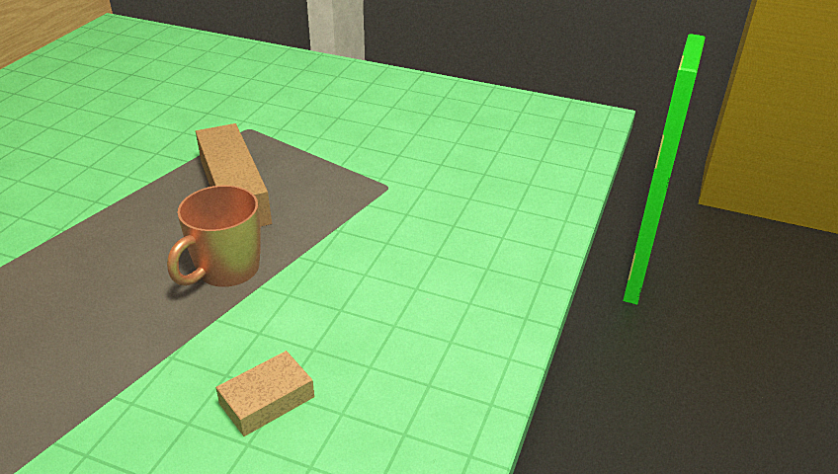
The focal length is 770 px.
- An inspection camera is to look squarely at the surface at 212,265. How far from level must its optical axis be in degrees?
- 7°
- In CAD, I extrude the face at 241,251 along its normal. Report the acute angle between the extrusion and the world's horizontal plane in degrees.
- 5°
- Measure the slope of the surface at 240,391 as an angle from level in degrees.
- 0°
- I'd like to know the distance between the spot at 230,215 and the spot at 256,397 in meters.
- 0.231 m
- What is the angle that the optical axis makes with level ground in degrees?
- 38°
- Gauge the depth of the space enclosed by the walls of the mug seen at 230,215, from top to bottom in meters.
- 0.069 m
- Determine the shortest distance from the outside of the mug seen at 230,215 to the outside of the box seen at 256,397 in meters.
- 0.122 m
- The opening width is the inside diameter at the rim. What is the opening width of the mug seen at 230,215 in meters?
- 0.071 m
